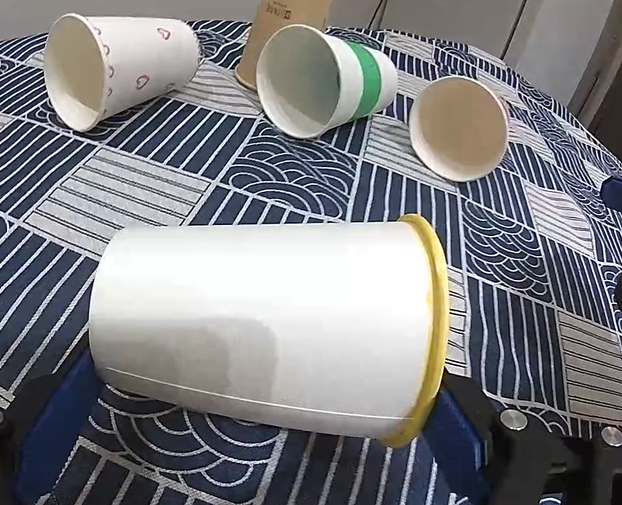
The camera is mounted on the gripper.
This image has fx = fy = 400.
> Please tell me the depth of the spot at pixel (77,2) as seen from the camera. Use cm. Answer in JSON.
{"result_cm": 65.4}
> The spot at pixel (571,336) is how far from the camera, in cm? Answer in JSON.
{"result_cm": 21.0}
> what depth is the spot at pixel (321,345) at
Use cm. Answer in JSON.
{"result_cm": 9.4}
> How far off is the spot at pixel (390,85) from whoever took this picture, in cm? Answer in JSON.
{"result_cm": 27.4}
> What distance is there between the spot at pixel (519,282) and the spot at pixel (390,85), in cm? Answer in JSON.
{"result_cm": 16.5}
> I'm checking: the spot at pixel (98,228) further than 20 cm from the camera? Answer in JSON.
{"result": false}
